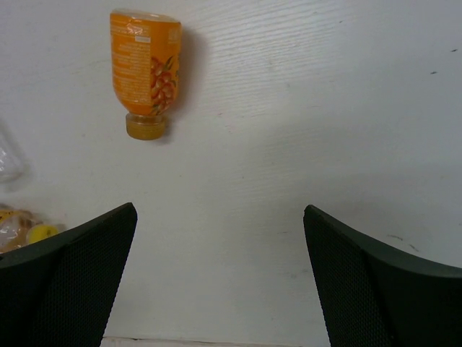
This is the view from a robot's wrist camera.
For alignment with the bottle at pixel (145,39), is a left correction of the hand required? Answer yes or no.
yes

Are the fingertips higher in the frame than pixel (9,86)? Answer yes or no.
no

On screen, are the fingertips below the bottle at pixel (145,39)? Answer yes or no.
yes

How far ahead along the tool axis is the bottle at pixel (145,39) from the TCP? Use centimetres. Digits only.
15.8

